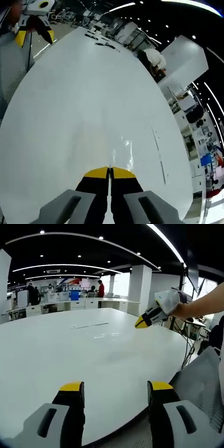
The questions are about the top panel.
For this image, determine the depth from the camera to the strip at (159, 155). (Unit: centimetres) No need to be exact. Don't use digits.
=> Thirty-nine centimetres
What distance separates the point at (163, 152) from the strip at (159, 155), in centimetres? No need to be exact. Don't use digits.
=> Six centimetres
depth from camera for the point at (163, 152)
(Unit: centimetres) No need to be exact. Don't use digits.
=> Forty-two centimetres
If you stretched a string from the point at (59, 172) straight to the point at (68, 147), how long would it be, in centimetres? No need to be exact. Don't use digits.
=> Six centimetres
